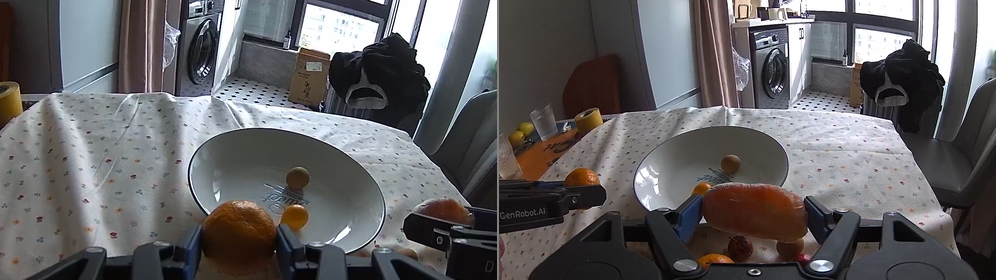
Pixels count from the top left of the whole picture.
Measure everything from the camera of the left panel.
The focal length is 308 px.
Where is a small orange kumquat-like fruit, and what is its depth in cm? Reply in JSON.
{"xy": [293, 216], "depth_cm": 28.2}
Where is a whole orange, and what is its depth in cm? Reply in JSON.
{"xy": [239, 231], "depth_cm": 12.6}
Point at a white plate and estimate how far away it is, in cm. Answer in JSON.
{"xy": [343, 171], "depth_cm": 35.2}
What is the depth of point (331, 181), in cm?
35.3
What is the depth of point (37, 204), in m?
0.260
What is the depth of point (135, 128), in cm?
41.5
